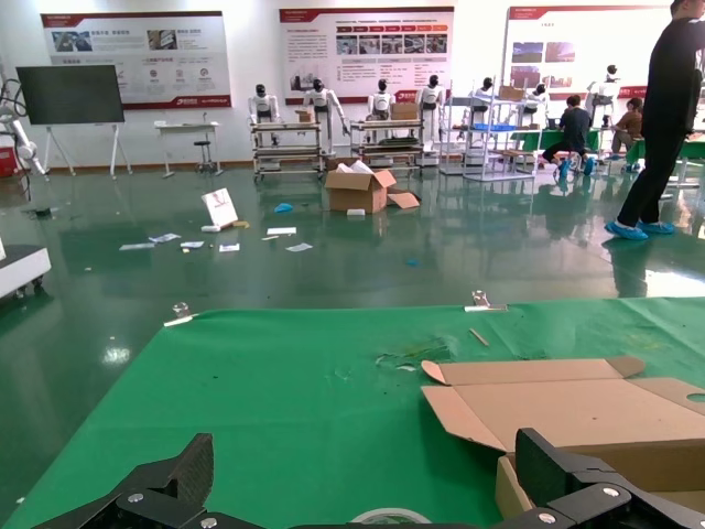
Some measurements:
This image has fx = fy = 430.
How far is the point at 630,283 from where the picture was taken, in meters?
2.602 meters.
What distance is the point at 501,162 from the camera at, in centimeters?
580.4 centimeters.
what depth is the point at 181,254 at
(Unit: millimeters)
3232 millimeters.
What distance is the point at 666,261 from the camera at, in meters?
2.901 meters.
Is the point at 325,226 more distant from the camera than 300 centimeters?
Yep.
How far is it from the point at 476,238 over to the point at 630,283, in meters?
1.145 meters.
